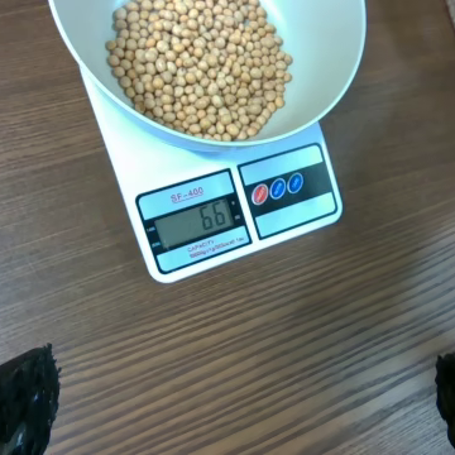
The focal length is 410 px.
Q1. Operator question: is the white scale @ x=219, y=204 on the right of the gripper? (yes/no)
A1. No

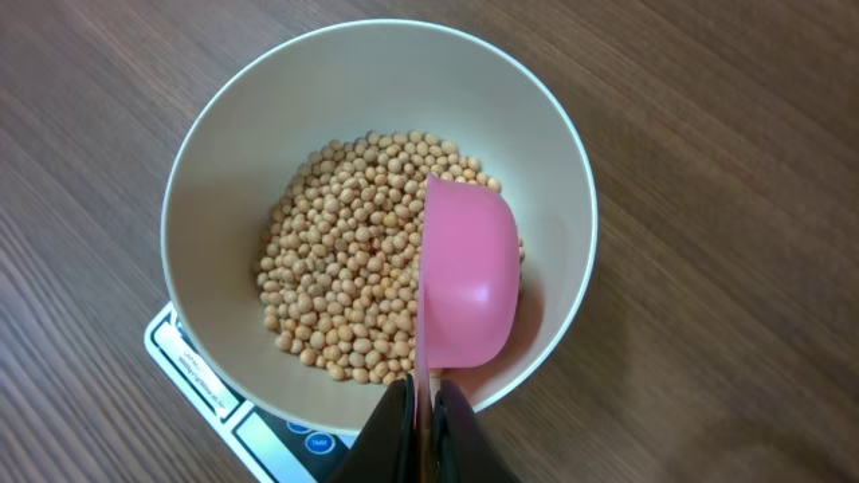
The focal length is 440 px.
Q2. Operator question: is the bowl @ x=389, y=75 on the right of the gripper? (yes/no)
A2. No

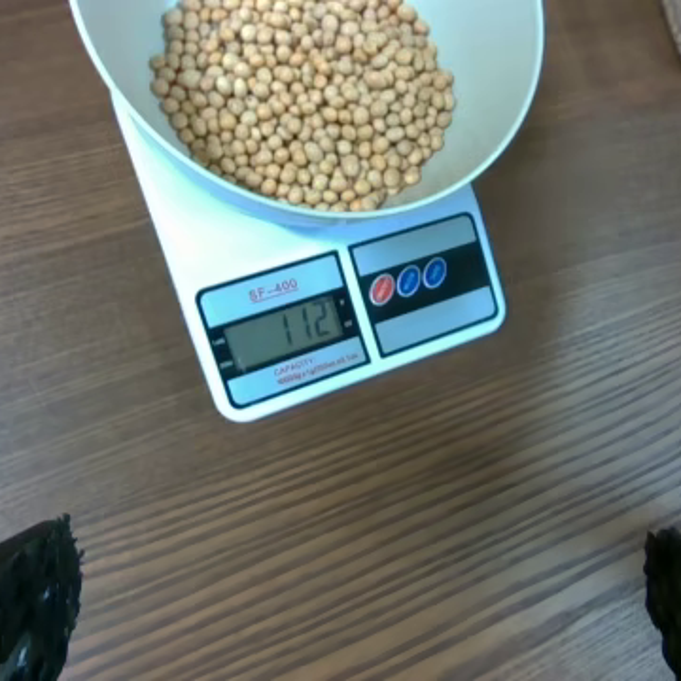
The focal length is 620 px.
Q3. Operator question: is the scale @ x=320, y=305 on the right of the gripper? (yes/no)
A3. No

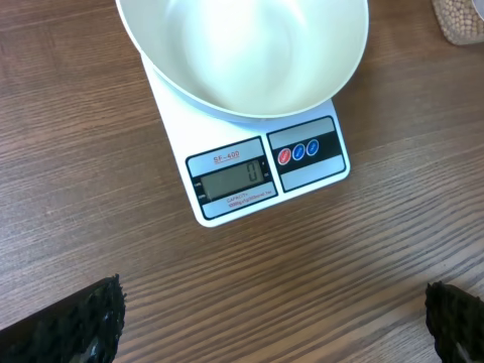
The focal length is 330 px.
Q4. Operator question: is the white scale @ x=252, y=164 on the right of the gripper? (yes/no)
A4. No

